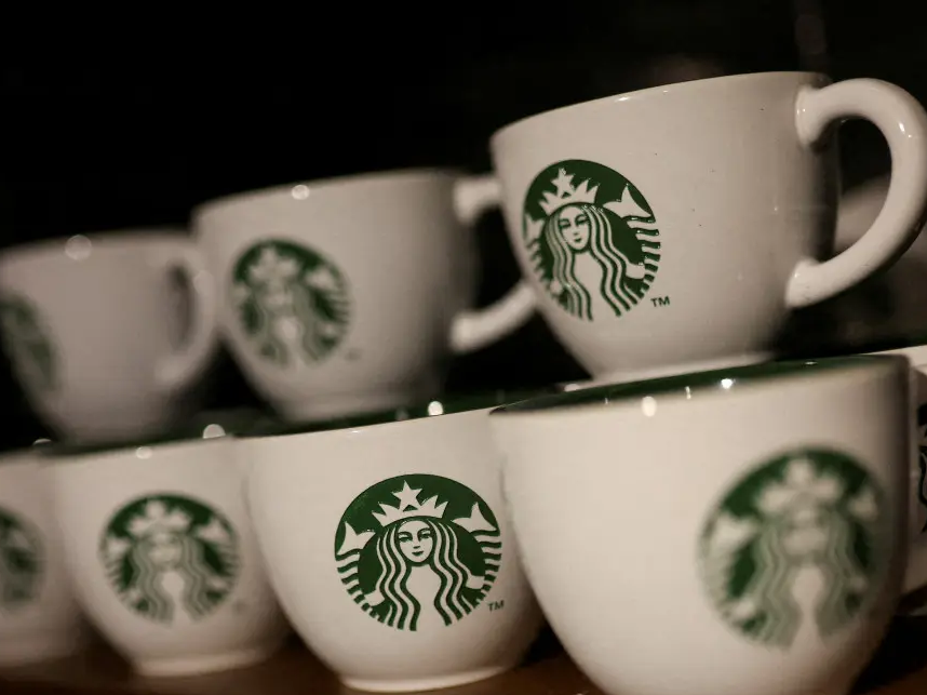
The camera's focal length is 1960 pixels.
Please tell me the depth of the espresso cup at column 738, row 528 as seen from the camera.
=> 41.8 cm.
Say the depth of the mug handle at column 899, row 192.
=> 47.3 cm.
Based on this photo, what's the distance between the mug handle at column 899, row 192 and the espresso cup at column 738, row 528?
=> 10.8 cm.
